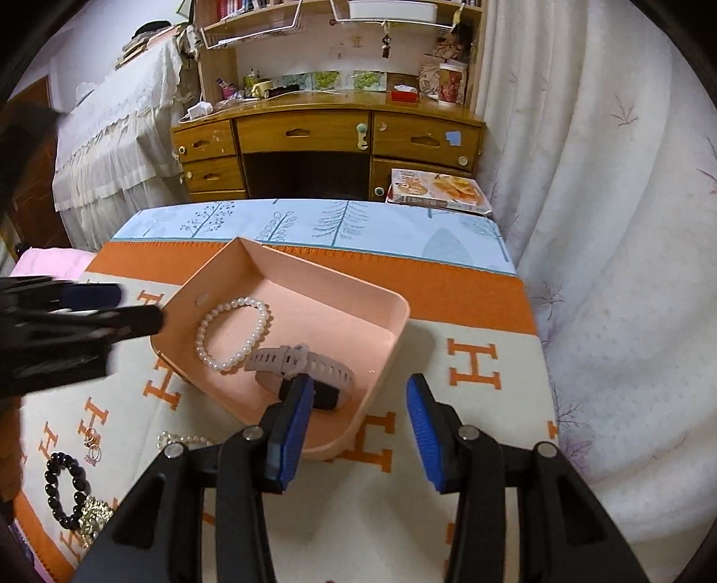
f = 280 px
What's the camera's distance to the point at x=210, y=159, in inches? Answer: 33.7
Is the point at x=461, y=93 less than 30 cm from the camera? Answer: nope
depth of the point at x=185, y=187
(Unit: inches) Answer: 38.9
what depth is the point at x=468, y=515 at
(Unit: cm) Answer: 4.5
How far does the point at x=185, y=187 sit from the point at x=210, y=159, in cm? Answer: 25.1
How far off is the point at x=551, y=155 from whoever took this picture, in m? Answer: 0.358
